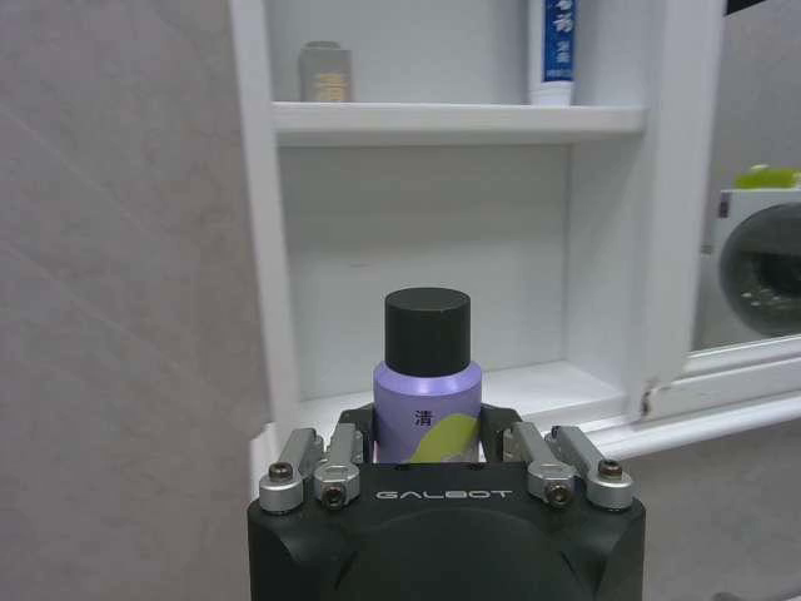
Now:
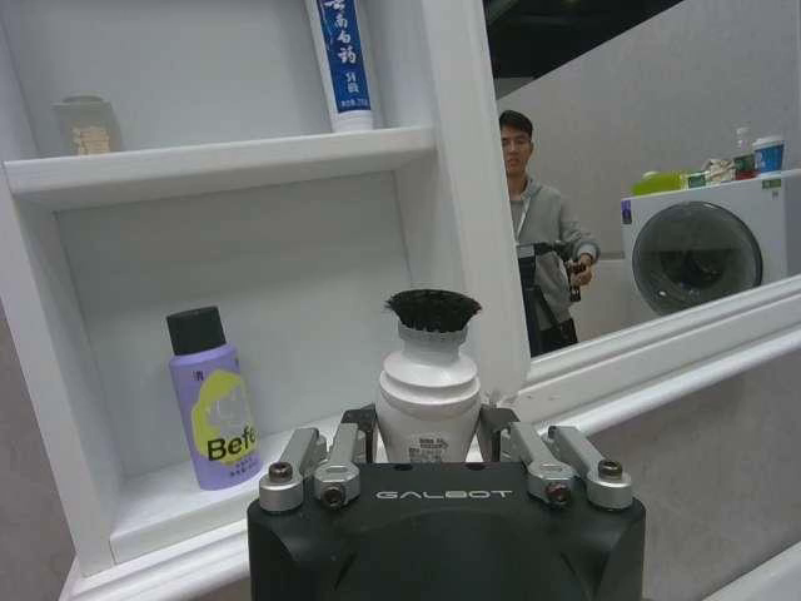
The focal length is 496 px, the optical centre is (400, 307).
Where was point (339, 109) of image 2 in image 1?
[543, 79]
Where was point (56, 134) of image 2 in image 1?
[281, 72]
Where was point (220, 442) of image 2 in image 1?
hidden
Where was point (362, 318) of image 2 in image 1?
[516, 286]
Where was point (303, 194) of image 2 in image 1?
[485, 158]
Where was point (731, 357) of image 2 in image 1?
out of view
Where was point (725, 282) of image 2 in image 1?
out of view
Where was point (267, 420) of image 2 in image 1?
hidden
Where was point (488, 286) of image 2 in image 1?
[668, 276]
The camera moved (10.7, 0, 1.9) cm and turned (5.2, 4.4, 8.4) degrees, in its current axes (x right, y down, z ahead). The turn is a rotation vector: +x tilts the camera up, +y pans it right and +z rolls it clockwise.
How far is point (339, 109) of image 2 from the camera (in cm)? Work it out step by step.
Same point in image 1: (543, 79)
Lens distortion: small
Without the rotation = (543, 79) rotated by (-5.2, -4.4, -8.4) degrees = (469, 120)
Parallax in x = 469 − 339 = 130 px
Pixels from centre = 469 − 400 = 69 px
Depth = (focal length × move right − pixels from centre × move ahead) / parallax = (496 × 10.7 − 69 × 1.9) / 130 = (5307.2 − 131.1) / 130 = 5176.1 / 130 = 39.8 cm
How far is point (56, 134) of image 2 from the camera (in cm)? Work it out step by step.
Same point in image 1: (281, 72)
Lens distortion: small
Without the rotation = (281, 72) rotated by (-5.2, -4.4, -8.4) degrees = (215, 142)
Parallax in x = 215 − 56 = 159 px
Pixels from centre = 215 − 400 = -185 px
Depth = (focal length × move right − pixels from centre × move ahead) / parallax = (496 × 10.7 − (-185) × 1.9) / 159 = (5307.2 − (-351.5)) / 159 = 5658.7 / 159 = 35.6 cm
